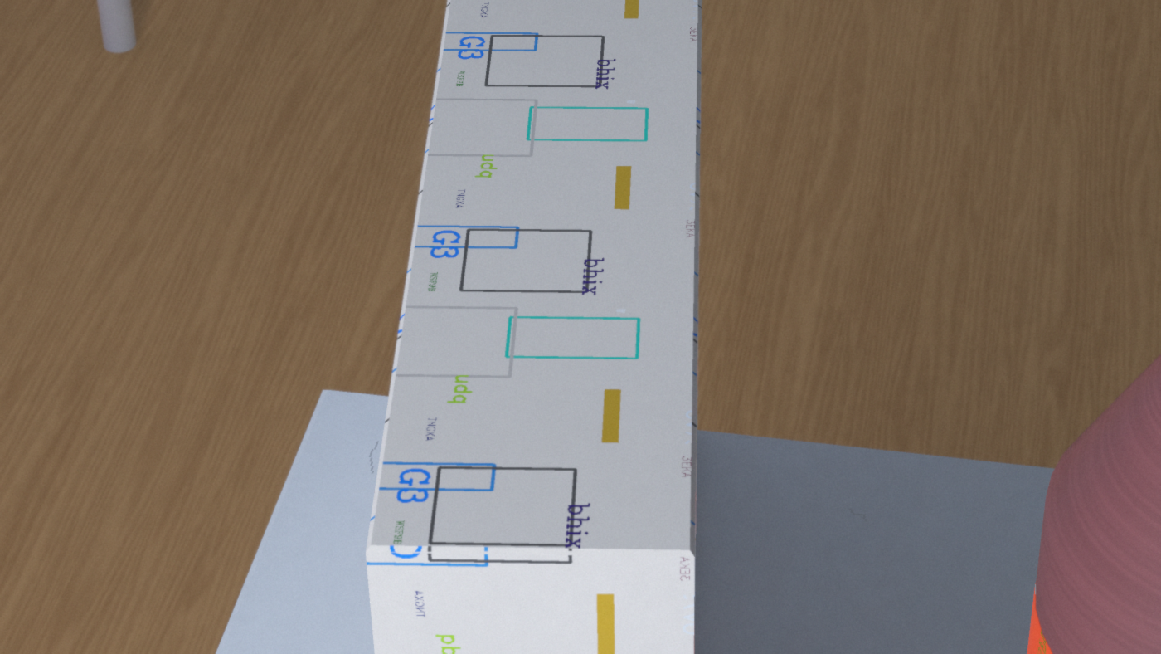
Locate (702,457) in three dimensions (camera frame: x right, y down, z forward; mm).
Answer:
(31, 33, 699)

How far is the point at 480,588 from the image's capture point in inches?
17.79

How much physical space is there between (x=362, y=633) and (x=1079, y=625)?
23.6 cm

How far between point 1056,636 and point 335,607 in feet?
0.777

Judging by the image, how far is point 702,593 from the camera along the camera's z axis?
0.660 meters

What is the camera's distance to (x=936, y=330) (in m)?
2.075

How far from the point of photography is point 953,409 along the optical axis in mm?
2003

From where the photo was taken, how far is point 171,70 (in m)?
2.373

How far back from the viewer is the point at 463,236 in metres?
0.514

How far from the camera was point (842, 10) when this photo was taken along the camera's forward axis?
7.969 ft

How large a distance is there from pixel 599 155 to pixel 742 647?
6.28 inches

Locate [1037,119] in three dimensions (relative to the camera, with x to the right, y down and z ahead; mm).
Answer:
(378, -171, 2291)

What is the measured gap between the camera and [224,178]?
224.5cm

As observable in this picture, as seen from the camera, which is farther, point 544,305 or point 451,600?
point 544,305

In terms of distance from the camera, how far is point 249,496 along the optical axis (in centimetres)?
194.2

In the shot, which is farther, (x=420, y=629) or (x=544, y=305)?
(x=544, y=305)

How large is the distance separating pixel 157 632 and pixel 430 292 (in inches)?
54.24

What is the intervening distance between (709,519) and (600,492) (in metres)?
0.226

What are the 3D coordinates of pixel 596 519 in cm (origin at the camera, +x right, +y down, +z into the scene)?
(0.3, 3.1, 45.2)

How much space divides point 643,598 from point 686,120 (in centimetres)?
12.4
